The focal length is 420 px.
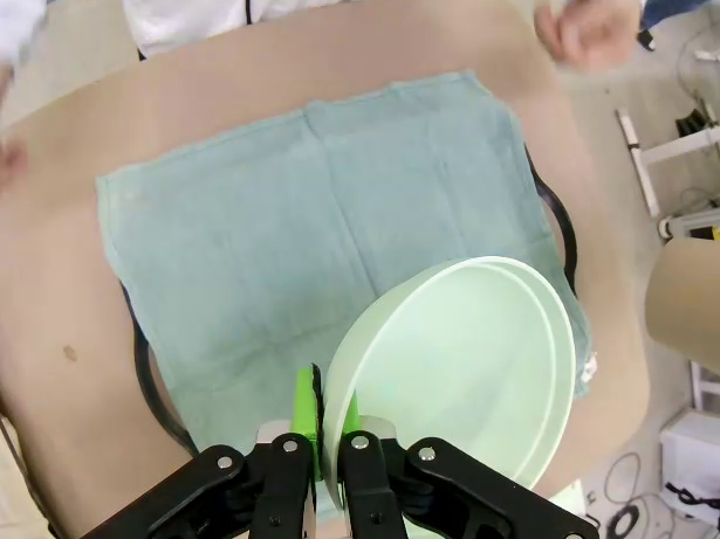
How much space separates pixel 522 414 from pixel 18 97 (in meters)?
1.592

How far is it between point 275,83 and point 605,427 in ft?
1.753

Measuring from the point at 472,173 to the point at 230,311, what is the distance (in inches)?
10.31

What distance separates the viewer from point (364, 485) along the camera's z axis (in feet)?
0.293

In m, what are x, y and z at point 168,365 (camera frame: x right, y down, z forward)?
(-0.160, 0.079, 0.323)

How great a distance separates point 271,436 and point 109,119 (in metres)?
0.355

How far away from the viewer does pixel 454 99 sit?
0.400 m

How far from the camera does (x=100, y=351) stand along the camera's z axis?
322 mm

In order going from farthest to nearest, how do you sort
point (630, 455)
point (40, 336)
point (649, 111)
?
point (649, 111)
point (630, 455)
point (40, 336)

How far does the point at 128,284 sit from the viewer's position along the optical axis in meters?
0.308

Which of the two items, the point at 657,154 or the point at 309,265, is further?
the point at 657,154

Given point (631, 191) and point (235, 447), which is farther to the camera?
point (631, 191)

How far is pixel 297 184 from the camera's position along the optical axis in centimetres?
35.9

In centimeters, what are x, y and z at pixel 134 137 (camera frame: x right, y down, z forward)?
(-20.6, -12.1, 33.8)

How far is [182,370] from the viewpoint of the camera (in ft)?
1.074

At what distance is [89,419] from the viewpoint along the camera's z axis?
315 mm

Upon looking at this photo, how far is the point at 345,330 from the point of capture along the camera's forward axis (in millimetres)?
364

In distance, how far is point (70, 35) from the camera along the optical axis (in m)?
1.044

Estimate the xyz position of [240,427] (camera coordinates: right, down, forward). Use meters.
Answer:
(-0.102, 0.135, 0.338)

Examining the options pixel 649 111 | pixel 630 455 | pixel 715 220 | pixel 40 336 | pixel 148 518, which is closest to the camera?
pixel 148 518

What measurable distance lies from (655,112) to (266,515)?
92.43 inches

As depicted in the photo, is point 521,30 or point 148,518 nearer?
point 148,518

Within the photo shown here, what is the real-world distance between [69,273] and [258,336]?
0.184 m
